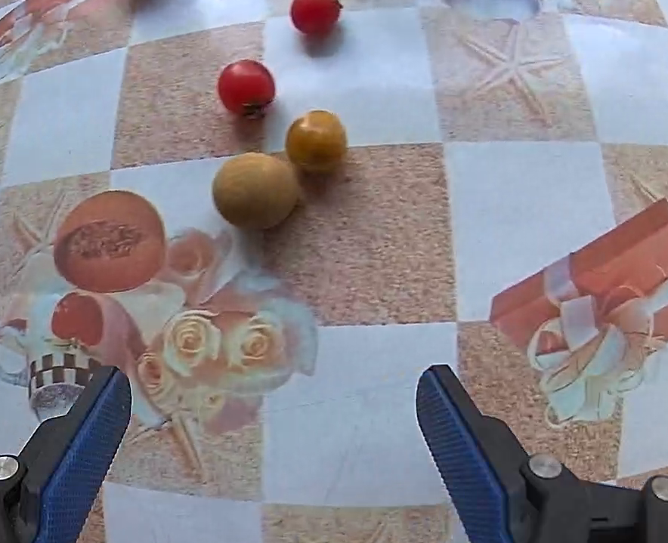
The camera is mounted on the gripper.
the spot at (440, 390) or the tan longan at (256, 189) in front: The spot at (440, 390)
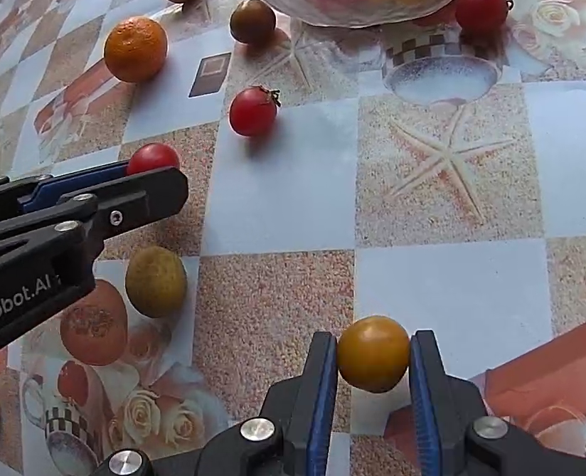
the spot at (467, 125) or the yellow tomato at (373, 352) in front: The yellow tomato at (373, 352)
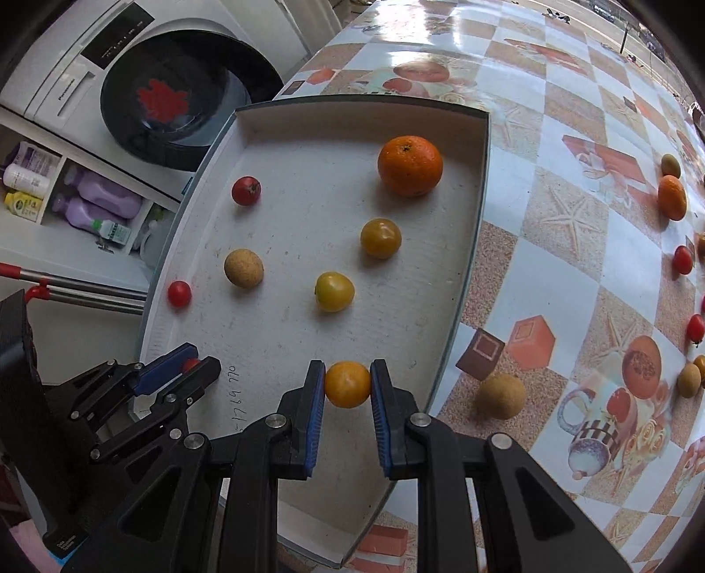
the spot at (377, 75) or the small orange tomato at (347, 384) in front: The small orange tomato at (347, 384)
